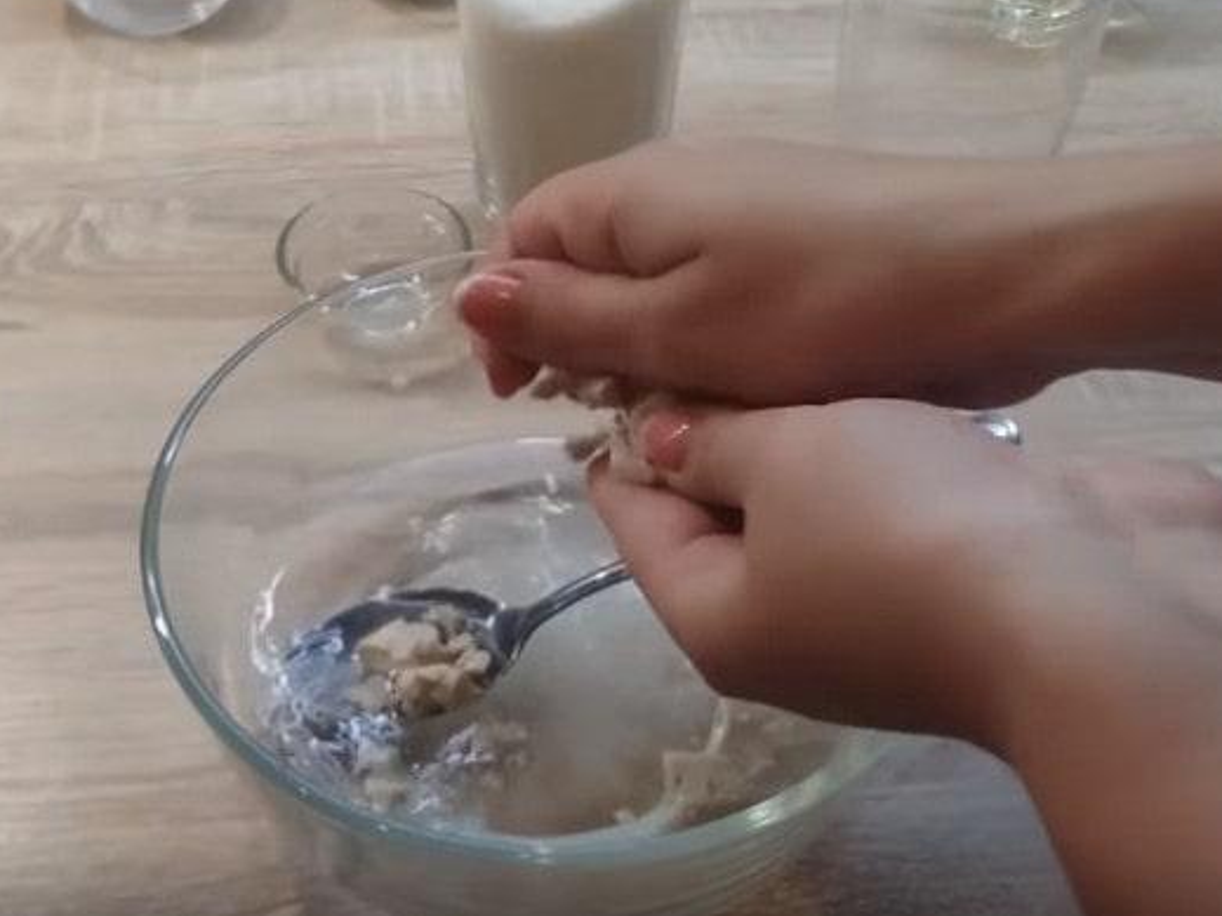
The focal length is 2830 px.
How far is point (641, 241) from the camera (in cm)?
69.6
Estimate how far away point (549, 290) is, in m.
0.71
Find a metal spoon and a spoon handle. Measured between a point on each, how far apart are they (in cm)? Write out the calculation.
Metal spoon: pixel (490, 611), depth ≈ 77.2 cm
Spoon handle: pixel (618, 568), depth ≈ 77.4 cm
Offset in the image plane ≈ 3.7 cm
Depth offset = 77.4 - 77.2 = 0.2 cm
Distance = √(offset in the image plane² + depth offset²) = √(3.7² + 0.2²) = 3.7 cm
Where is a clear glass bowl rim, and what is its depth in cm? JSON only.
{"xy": [415, 832], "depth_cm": 65.0}
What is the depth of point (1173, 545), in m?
0.62
